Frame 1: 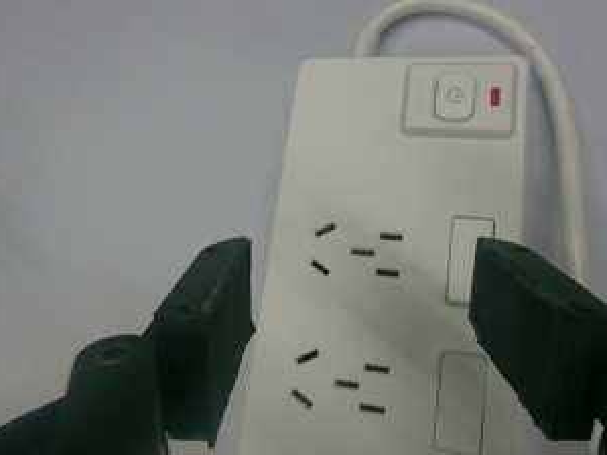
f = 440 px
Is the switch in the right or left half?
right
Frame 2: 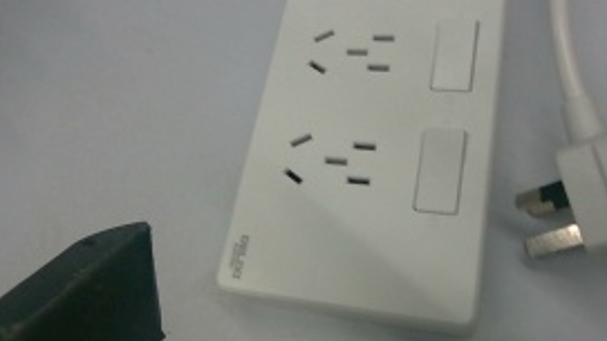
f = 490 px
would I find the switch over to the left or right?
right
